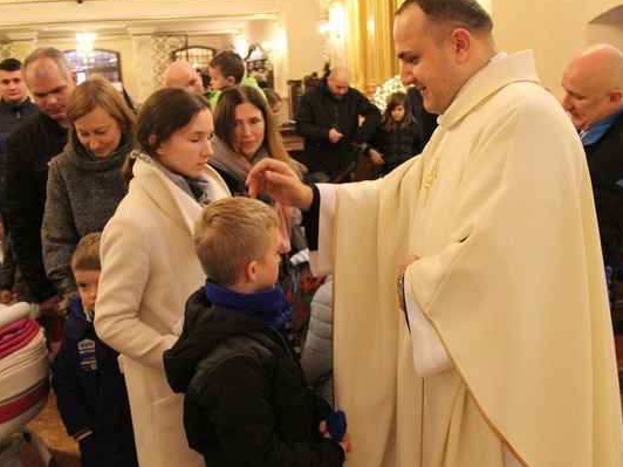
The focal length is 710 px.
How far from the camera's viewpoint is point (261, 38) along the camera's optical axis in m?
18.0

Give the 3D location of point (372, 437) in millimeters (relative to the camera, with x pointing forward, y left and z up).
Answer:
(2000, -175, -579)

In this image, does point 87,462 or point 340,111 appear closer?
point 87,462

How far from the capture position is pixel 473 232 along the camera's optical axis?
1.57 metres

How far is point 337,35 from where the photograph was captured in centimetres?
1360

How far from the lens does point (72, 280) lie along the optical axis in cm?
247

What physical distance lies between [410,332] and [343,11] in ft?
40.0

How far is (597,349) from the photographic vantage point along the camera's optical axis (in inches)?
67.7

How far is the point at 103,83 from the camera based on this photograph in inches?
89.6

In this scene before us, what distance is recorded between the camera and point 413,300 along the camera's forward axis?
1.67 meters

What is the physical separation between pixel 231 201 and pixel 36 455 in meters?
2.21

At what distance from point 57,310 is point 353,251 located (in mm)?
1462

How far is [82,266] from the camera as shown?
7.26 ft

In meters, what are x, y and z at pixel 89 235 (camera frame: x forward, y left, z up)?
(2.27, 0.71, -0.01)

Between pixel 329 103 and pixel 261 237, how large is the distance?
4272 millimetres

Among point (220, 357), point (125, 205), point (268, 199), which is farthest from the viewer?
point (268, 199)

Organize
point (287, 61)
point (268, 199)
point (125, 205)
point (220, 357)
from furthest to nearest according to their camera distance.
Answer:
point (287, 61)
point (268, 199)
point (125, 205)
point (220, 357)

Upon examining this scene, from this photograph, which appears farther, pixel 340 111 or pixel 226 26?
pixel 226 26

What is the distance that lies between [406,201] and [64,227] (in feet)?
3.94

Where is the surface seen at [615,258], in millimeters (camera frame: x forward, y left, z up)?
(2728, -1173, -95)

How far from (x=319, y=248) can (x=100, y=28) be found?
1689 centimetres

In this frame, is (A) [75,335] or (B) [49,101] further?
(B) [49,101]

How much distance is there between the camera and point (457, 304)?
5.23 feet
